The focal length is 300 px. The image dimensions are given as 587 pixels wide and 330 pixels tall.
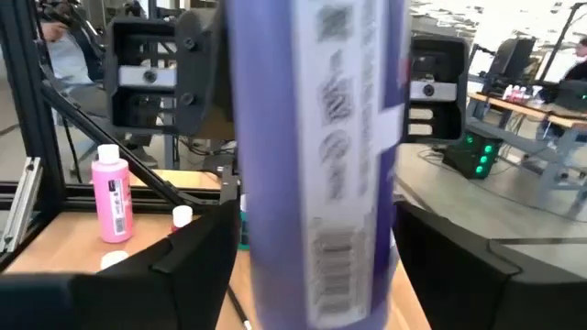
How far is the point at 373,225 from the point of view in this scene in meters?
0.078

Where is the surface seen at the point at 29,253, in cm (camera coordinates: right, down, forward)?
(-39.9, 13.9, 44.9)

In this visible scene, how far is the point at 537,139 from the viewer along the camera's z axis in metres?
3.012

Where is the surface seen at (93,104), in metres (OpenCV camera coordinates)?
(-1.274, -0.372, 1.893)

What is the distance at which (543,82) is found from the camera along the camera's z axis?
3.178m

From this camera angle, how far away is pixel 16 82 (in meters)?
0.449

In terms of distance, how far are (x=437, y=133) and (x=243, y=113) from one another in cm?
12.8

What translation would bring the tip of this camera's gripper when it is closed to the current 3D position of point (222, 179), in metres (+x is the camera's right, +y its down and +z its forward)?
(-0.174, 0.021, 0.588)

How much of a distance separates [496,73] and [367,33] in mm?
4366

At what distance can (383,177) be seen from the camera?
76 mm

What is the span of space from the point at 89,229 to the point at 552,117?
11.121 ft

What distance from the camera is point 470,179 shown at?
126.11 inches

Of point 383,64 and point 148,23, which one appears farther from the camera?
point 148,23

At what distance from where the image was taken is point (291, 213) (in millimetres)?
77

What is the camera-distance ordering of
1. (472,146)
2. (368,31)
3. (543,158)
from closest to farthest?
(368,31) < (543,158) < (472,146)

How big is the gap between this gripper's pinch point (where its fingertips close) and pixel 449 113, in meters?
0.104

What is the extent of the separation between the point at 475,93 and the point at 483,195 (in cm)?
125.9

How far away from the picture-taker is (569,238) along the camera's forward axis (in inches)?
92.13

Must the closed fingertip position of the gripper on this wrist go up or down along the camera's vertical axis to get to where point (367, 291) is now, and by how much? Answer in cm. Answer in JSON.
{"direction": "down", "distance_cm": 1.8}

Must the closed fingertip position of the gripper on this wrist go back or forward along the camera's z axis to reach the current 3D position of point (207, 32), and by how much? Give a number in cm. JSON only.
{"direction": "forward", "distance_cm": 2.3}

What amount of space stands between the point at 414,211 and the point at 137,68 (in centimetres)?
14.3

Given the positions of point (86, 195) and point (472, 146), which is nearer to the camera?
point (86, 195)

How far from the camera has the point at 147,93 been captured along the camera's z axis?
155 millimetres

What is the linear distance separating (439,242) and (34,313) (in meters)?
0.082

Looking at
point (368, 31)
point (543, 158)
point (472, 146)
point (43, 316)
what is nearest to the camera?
point (43, 316)

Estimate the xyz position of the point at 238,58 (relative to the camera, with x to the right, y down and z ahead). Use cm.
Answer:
(-1.4, -2.6, 7.4)
